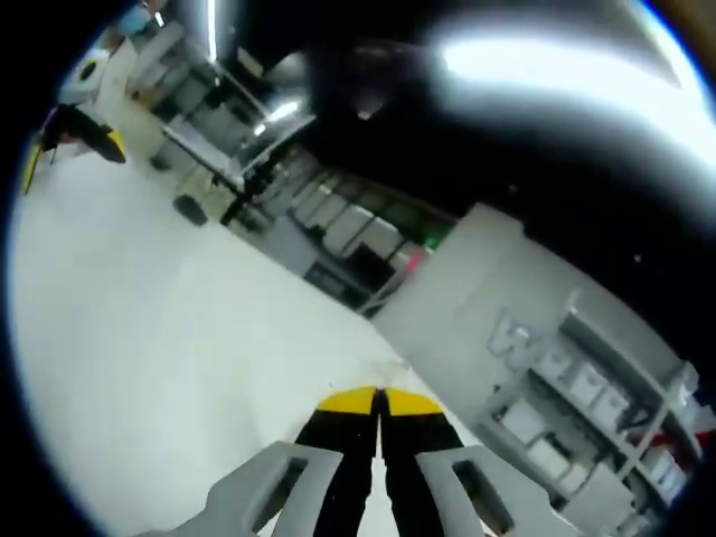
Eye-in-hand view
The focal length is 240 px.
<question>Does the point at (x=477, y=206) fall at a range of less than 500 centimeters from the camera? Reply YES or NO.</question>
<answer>YES</answer>
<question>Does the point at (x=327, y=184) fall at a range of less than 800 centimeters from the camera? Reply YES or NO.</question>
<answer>YES</answer>
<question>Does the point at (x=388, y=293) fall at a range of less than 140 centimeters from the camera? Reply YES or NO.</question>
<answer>NO</answer>
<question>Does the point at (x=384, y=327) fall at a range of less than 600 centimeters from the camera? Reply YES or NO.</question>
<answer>YES</answer>
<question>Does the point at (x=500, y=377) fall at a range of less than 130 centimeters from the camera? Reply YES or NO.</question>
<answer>NO</answer>
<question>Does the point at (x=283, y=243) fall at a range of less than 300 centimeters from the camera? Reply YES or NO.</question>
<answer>YES</answer>
